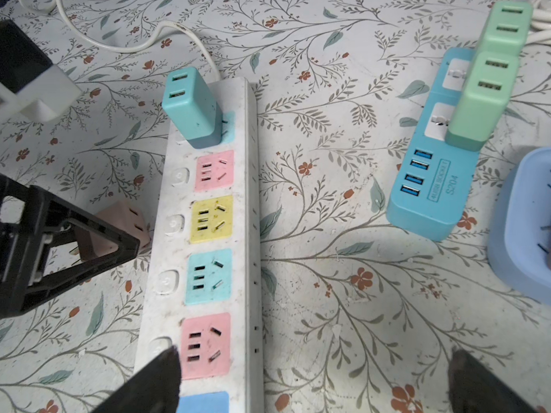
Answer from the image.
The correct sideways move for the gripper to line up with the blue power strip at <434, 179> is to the right.
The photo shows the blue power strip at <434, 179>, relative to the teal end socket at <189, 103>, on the right.
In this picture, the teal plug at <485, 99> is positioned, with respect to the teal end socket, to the right.
